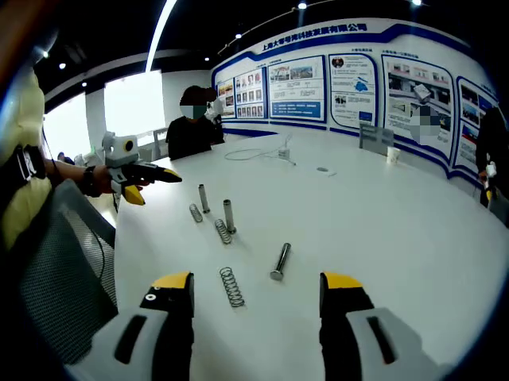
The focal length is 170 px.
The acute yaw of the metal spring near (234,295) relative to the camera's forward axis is 19°.
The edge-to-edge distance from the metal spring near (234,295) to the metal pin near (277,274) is 4.0 centimetres.
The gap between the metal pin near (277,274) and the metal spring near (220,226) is 8.1 centimetres.
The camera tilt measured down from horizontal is 27°.
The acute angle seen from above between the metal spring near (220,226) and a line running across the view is 62°.
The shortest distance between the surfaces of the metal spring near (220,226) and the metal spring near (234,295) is 4.9 centimetres.
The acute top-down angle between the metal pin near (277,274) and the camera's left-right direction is 63°.
